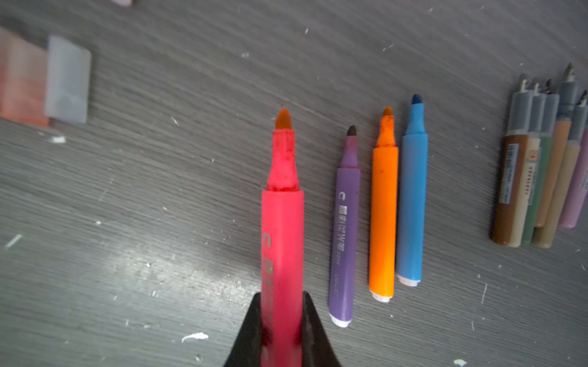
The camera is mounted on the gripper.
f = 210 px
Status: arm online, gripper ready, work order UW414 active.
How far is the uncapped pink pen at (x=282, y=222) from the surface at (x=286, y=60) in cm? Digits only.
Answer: 10.6
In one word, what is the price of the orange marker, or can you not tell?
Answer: Unknown
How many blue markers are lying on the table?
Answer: Just one
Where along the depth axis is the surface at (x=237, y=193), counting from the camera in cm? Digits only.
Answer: 13.1
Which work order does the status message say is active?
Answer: Work order UW414
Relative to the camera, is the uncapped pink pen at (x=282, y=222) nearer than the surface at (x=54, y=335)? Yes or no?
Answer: yes
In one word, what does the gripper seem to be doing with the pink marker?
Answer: Grasping
